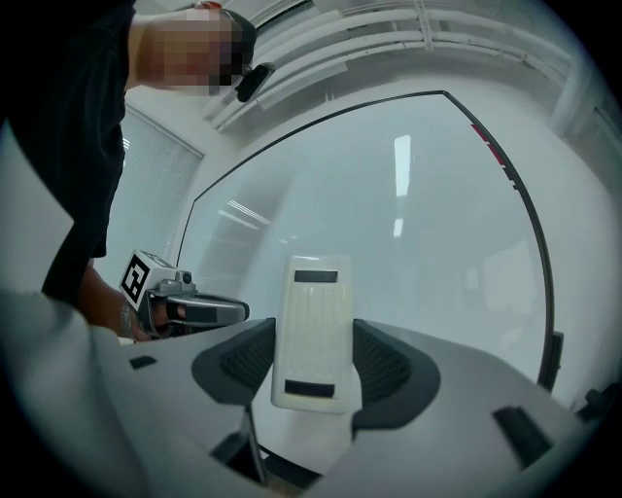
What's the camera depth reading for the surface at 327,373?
~76 millimeters

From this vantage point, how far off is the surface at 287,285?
~99 millimeters

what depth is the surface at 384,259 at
~196 millimeters

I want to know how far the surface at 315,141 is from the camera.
~335 millimeters

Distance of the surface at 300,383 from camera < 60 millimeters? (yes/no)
no

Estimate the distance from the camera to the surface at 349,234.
~230 millimeters

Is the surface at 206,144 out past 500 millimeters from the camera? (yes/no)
yes

